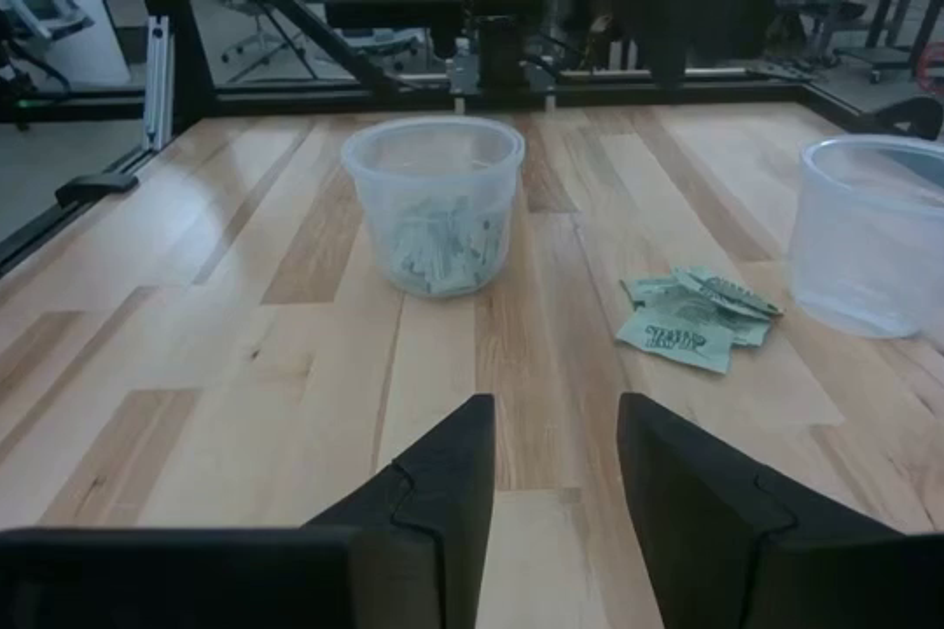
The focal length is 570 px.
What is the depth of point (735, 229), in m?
0.429
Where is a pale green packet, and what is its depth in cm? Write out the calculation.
Position in the image: (694, 343)
Endpoints: (624, 325), (729, 351)
Size in the image = √((729 - 624)² + (351 - 325)²) = 108 px
Physical size ≈ 5.8 cm
Depth = focal length · physical size / size in the image = 570 · 5.8 / 108 = 30.6 cm
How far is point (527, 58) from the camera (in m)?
0.660
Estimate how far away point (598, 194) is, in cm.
48.0
